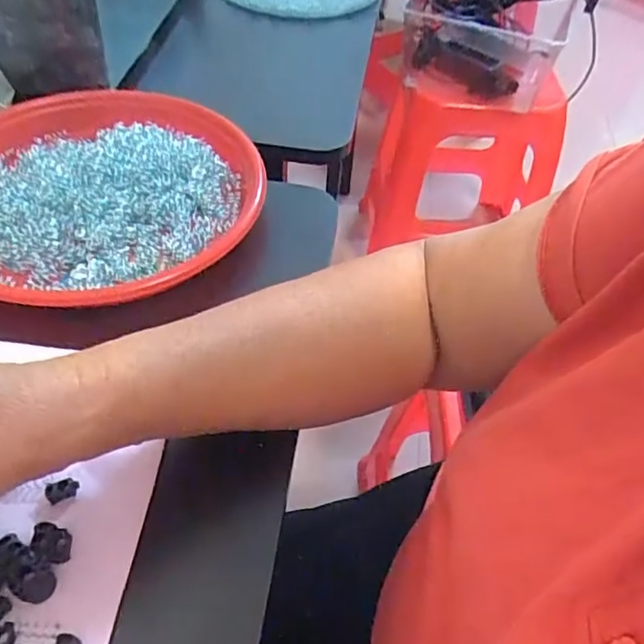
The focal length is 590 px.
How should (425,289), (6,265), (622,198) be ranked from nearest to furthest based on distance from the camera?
(622,198), (425,289), (6,265)

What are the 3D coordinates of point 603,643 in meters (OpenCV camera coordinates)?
(0.091, 0.104, 0.187)

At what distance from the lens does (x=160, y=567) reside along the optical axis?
0.383 meters

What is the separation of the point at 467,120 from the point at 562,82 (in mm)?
199

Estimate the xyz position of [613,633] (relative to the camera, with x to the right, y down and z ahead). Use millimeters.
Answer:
(94, 101, 187)

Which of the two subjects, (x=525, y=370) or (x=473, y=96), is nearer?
(x=525, y=370)

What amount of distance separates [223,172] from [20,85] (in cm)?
21.4

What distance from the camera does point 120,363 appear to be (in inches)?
9.54

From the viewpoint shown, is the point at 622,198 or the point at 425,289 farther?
the point at 425,289

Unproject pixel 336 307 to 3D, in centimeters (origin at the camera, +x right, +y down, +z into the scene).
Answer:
(0.8, -0.7, 30.8)

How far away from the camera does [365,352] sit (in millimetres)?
305

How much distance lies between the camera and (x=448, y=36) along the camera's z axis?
120.4 cm

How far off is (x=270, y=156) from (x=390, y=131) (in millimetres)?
771

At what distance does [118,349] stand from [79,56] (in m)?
0.390

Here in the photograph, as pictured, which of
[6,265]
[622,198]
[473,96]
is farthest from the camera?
[473,96]

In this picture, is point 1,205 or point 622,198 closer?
point 622,198

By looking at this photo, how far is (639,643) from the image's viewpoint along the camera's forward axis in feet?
0.593

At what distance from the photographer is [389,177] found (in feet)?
4.561

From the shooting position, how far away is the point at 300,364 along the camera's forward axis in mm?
287

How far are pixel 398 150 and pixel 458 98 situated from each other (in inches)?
6.91

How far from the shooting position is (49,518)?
288 mm

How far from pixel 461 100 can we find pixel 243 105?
45.0 cm

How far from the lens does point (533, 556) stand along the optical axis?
8.57 inches
